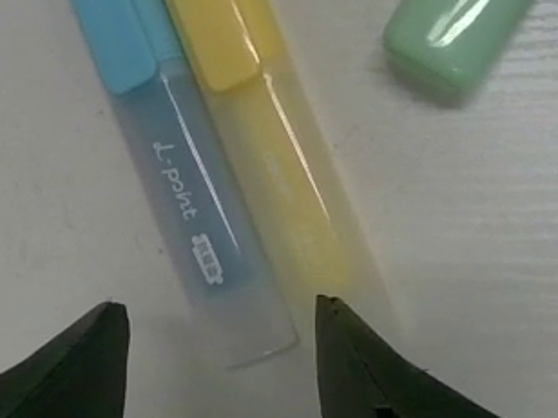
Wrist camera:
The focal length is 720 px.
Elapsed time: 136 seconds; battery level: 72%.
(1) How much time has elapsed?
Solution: The elapsed time is 136 seconds.
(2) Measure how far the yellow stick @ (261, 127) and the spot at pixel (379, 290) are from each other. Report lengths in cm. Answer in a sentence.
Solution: From the yellow stick @ (261, 127) to the spot at pixel (379, 290) it is 4.9 cm.
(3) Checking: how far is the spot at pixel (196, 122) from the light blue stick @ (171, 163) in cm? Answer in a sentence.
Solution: In the real scene, the spot at pixel (196, 122) and the light blue stick @ (171, 163) are separated by 1.2 cm, point to point.
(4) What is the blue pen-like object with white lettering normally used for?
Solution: It is normally used for marking or highlighting text.
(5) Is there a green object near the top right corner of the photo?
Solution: Yes, there is a green object near the top right corner.
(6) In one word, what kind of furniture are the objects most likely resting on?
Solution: Table
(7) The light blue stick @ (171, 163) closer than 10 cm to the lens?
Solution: nope
